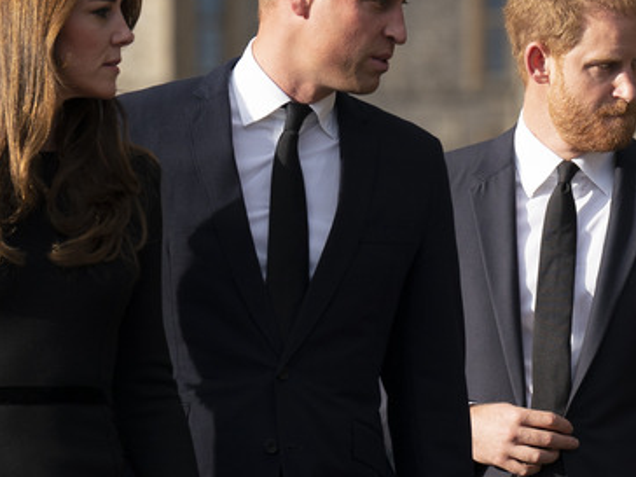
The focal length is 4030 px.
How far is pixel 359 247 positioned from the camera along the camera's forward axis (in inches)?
297

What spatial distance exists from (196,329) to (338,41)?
62cm

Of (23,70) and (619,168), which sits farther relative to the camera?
(619,168)

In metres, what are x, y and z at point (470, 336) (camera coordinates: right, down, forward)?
(0.33, 0.21, 8.64)

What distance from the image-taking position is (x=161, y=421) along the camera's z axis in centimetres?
681

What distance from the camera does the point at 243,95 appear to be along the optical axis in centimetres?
781

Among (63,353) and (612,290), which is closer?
(63,353)

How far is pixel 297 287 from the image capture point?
746cm

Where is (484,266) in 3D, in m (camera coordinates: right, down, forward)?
(0.36, 0.06, 8.63)

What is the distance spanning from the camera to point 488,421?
8297mm

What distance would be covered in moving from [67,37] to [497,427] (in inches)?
74.6

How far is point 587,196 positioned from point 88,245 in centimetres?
243

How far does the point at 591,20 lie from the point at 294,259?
1.14 metres

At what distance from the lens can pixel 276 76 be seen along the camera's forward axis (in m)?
7.75

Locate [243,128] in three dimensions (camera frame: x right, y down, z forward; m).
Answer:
(-0.14, -0.21, 7.76)

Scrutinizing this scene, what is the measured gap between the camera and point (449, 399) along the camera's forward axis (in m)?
7.71

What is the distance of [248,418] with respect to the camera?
7.36 meters

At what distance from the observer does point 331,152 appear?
25.5 feet

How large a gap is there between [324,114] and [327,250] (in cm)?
43

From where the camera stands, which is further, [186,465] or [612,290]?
[612,290]

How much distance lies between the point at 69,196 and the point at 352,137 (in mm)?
1257
